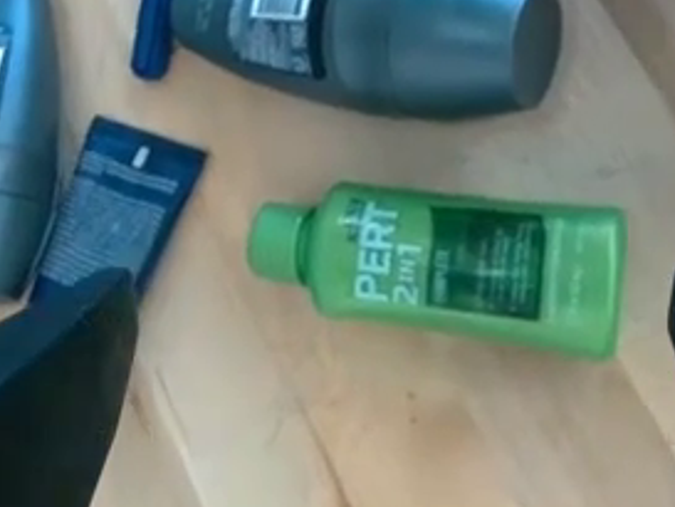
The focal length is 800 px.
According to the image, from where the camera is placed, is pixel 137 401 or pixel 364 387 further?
pixel 137 401

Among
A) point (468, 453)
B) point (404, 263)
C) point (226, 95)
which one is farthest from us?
point (226, 95)

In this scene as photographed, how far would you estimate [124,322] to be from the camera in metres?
0.104

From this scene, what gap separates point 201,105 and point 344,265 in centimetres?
8.1

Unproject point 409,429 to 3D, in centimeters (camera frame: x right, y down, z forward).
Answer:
(2.1, 5.0, 23.7)

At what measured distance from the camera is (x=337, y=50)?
0.199 meters

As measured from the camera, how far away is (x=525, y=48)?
18.4 cm

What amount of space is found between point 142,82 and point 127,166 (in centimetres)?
2.9

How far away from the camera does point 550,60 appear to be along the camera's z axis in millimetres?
198

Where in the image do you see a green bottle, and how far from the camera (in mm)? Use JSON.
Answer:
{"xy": [443, 268], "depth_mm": 202}

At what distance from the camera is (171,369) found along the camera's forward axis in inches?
10.37

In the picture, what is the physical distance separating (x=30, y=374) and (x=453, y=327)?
0.459ft

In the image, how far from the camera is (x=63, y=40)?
0.273 metres

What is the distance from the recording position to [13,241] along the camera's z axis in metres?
0.247

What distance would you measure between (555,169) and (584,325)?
1.88 inches

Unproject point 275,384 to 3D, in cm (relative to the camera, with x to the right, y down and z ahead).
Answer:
(-1.9, 3.9, 25.1)

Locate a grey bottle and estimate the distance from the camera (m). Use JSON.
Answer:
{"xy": [364, 28], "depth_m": 0.194}

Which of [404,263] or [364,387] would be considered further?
[364,387]

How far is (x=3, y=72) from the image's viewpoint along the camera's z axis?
0.247 m
